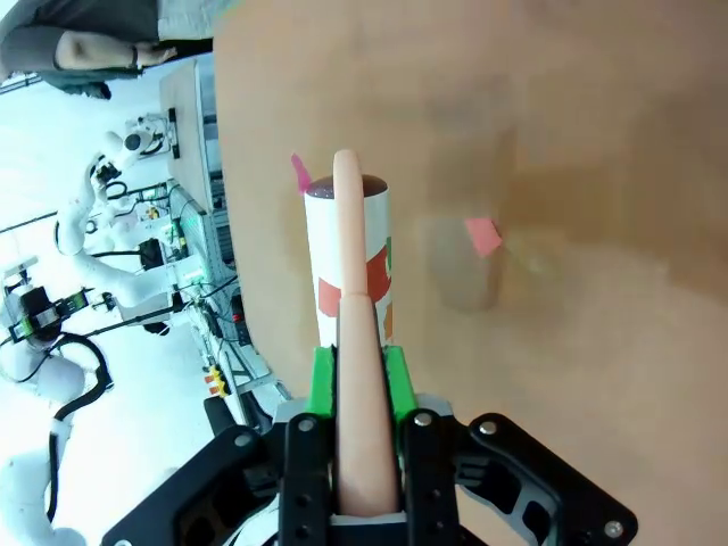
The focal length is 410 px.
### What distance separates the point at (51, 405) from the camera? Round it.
61 cm

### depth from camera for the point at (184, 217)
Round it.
187 cm

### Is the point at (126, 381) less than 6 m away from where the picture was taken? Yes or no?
yes

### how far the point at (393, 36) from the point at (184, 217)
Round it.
186 cm

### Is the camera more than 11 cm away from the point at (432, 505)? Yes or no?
no

